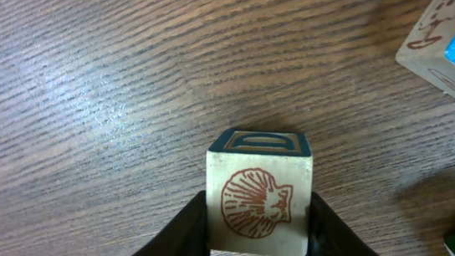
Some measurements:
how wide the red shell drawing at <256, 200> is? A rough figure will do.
2 centimeters
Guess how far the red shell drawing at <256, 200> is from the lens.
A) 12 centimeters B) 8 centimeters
B) 8 centimeters
